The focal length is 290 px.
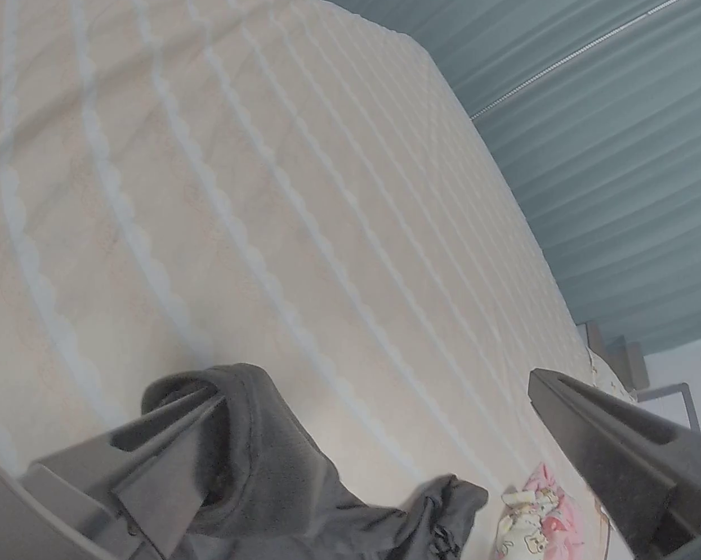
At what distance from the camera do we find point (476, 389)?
411 mm

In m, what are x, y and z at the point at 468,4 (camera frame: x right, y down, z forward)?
(0.501, -1.233, 0.884)

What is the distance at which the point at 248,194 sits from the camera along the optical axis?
0.850 ft

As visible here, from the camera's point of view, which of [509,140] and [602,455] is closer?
[602,455]

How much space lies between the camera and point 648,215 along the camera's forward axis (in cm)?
90.2

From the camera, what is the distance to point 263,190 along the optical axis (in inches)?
10.70

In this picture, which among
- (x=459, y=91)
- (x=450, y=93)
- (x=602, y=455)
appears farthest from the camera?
(x=459, y=91)

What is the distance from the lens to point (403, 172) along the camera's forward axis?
45.5cm

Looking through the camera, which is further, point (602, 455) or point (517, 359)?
point (517, 359)

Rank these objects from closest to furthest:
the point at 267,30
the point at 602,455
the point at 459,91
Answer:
the point at 602,455 → the point at 267,30 → the point at 459,91

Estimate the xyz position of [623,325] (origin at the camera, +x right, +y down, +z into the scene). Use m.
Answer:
(1.529, 0.327, 1.241)

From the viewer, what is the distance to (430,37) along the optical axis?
3.491ft

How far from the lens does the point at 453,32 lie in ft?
3.261

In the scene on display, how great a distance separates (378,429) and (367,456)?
0.029m

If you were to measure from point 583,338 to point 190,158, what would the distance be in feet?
6.110

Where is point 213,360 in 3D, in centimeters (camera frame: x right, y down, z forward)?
(-9.9, 5.9, 20.4)

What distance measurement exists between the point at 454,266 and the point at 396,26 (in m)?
1.402

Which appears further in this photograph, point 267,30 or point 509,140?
point 509,140

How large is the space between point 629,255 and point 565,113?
0.780 metres

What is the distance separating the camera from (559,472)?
53.9 cm

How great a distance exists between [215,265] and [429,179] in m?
0.422

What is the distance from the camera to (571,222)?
1.148 m

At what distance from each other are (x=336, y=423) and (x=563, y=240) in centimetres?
147.0
